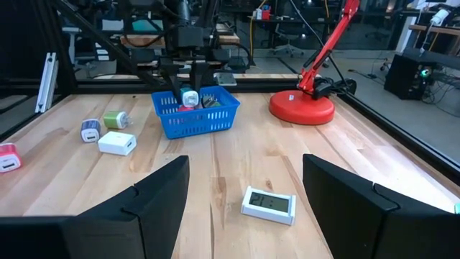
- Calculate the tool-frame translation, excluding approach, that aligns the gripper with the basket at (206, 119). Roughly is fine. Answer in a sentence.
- Go 0.05 m left and 0.08 m down.
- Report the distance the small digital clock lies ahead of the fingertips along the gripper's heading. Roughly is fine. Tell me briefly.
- 0.13 m or so.
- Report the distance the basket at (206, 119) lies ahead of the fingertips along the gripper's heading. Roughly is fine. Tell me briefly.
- 0.31 m or so.
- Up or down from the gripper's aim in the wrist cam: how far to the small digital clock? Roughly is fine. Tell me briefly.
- Approximately 0.13 m down.
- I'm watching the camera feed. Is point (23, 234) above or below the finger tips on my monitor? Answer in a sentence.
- In the picture, point (23, 234) is below the finger tips.
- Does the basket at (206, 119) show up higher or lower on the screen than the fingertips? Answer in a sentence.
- The basket at (206, 119) is higher in the photo.
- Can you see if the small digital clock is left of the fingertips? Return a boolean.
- False
